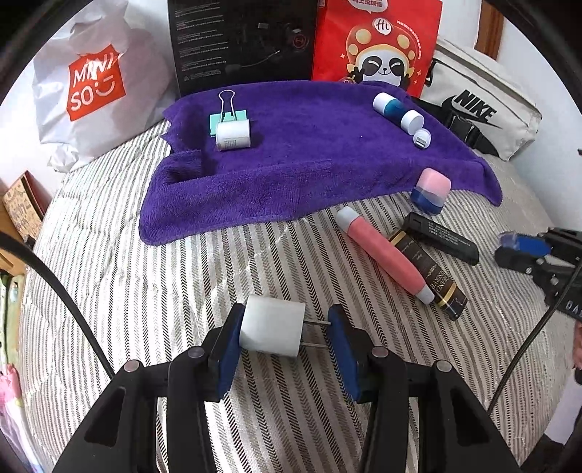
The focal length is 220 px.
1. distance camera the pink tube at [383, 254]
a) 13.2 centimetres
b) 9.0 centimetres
a
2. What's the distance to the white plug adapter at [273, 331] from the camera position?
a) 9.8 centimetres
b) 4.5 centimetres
a
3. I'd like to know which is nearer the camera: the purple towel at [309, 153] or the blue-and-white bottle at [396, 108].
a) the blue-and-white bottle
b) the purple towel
b
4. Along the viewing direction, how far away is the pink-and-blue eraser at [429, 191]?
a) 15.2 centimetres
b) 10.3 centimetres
a
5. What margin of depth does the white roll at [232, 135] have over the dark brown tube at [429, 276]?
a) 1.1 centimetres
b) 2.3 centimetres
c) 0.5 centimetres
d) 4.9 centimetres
d
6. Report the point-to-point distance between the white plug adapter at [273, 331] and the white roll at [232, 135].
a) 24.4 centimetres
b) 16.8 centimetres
b
